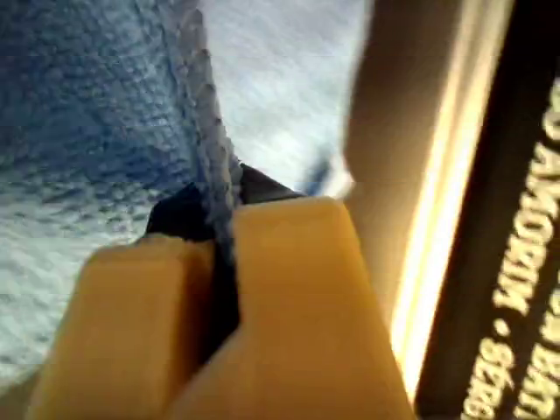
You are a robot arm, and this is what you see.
Compute the depth of the spot at (490, 146) in camera coordinates.
Answer: 36.9 cm
Compute the depth of the spot at (463, 278) in camera coordinates.
Answer: 41.1 cm
Compute the depth of the spot at (457, 328) in camera coordinates.
Answer: 42.5 cm
Compute the depth of the spot at (493, 109) in camera coordinates.
Answer: 36.2 cm
